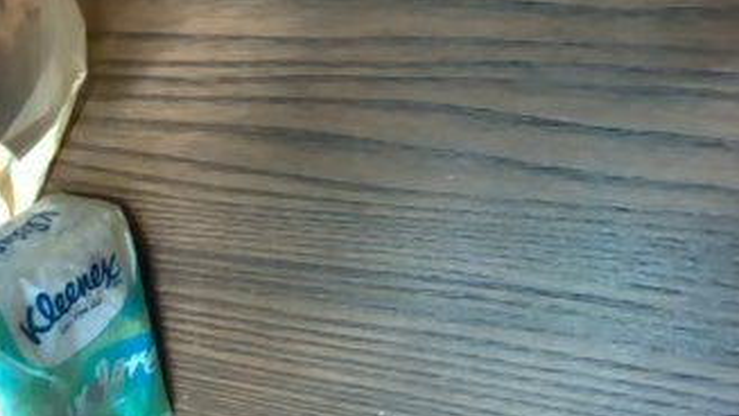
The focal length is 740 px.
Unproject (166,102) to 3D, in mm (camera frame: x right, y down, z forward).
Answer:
(-47, -24, 166)

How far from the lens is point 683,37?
12.6 centimetres

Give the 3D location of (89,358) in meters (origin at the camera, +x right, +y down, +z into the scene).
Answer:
(-0.067, 0.036, 0.175)

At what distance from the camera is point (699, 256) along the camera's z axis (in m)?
0.144

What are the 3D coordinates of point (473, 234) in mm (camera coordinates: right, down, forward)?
(22, 5, 157)

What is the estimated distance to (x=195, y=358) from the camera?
8.03 inches

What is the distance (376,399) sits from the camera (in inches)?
7.46

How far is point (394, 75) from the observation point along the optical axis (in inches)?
5.73

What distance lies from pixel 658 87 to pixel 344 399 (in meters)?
0.111

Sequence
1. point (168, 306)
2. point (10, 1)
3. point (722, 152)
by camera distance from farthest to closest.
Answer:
point (168, 306), point (722, 152), point (10, 1)

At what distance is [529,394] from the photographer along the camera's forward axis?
0.569 feet

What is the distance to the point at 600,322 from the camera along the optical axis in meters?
0.158

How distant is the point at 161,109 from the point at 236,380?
0.261ft

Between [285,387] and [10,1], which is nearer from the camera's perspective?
[10,1]

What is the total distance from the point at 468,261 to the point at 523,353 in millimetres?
26

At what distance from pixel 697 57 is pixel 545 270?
53 mm

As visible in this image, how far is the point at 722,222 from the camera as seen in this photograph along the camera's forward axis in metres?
0.139

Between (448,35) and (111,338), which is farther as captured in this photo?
(111,338)

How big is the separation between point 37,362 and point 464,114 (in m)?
0.106

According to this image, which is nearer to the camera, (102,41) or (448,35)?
(448,35)

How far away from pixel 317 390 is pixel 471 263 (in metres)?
0.061

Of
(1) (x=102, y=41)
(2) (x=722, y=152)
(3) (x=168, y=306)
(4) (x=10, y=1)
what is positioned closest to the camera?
(4) (x=10, y=1)

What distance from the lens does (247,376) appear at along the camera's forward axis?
201 millimetres
